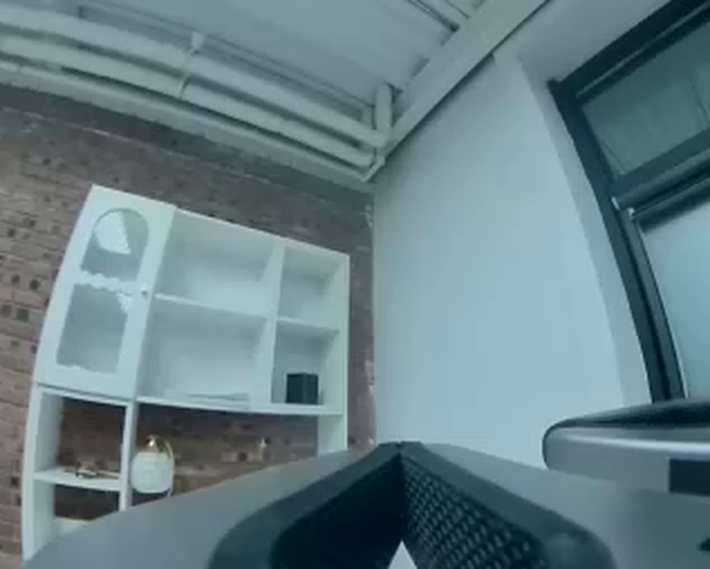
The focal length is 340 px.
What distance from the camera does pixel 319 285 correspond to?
5.245 feet

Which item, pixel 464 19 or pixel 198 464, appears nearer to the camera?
pixel 198 464

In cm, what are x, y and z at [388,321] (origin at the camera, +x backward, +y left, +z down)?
(-164.0, -16.2, 18.1)

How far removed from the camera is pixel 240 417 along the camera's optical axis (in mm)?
1290

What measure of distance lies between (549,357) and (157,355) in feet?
4.319

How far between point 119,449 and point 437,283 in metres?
1.366

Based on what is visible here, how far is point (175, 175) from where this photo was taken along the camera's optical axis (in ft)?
4.902

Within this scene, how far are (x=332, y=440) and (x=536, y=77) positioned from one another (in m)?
1.725

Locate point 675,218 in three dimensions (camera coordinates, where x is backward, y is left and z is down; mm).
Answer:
(-814, -1033, -215)

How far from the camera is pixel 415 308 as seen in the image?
147.2cm

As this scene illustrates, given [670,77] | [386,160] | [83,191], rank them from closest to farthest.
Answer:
[670,77], [83,191], [386,160]

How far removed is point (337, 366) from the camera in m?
1.272

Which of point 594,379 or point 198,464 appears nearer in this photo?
point 594,379

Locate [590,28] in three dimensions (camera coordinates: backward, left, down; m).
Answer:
(-1.024, -0.972, -1.103)

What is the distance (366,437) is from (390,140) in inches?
61.30

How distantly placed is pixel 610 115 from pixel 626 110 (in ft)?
0.227

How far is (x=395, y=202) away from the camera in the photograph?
1.821 meters

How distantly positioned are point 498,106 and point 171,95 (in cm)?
143.4

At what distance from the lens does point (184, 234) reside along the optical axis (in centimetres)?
124.3

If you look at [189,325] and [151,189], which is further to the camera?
[151,189]

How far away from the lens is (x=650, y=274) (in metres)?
0.841

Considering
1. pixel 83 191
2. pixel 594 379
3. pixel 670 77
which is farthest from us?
pixel 83 191

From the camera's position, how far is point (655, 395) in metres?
0.737
